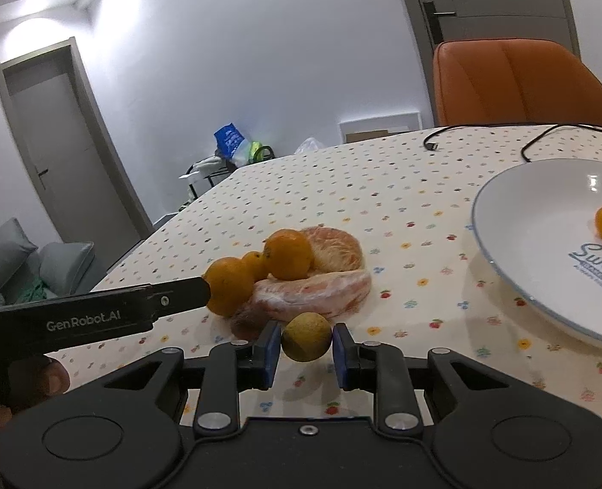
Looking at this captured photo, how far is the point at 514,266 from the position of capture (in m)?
0.16

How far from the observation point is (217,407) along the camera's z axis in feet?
0.20

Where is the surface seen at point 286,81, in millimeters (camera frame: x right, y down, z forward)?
(-89, -954, 1697)

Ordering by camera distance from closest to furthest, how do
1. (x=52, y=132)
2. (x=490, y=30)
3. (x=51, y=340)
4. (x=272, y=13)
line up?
(x=51, y=340)
(x=490, y=30)
(x=272, y=13)
(x=52, y=132)

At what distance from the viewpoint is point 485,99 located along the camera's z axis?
0.50m

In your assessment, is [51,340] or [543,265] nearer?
[51,340]

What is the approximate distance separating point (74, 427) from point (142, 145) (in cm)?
286.9

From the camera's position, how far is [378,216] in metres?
0.30

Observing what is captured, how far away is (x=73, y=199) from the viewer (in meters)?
2.17

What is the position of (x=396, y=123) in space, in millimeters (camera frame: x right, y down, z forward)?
(510, -653, 1580)

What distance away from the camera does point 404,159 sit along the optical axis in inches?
15.85

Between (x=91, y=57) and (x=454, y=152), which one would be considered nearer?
(x=454, y=152)

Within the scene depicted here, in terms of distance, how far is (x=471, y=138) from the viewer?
1.318 feet

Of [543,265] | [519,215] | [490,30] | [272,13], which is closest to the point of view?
[543,265]

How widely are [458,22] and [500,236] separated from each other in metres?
1.59

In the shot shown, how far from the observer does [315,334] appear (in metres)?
0.13

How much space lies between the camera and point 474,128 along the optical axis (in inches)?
17.24

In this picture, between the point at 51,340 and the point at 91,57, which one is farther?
the point at 91,57

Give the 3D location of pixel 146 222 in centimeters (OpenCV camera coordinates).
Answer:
(-140.0, -21.1, 266.8)

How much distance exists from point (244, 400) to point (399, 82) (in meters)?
1.70

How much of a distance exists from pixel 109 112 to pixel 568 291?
3.04 metres

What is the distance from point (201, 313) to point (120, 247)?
9.247 feet

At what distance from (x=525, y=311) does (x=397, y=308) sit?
81 millimetres
